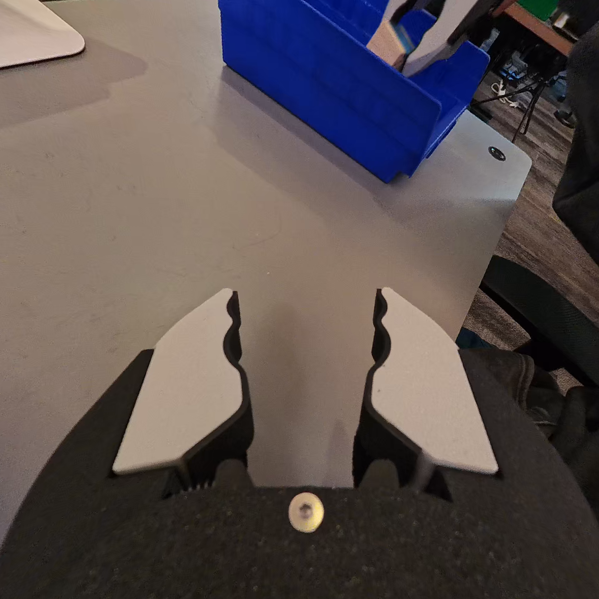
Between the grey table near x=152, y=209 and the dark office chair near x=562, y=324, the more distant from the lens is the dark office chair.
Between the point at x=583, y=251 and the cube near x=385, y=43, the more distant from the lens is the point at x=583, y=251.
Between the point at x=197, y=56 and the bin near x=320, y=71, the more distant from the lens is the point at x=197, y=56.
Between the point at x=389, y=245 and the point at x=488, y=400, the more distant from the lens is the point at x=389, y=245.
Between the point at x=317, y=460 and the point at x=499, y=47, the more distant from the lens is the point at x=499, y=47.
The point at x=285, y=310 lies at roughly 24.4 cm from the camera.
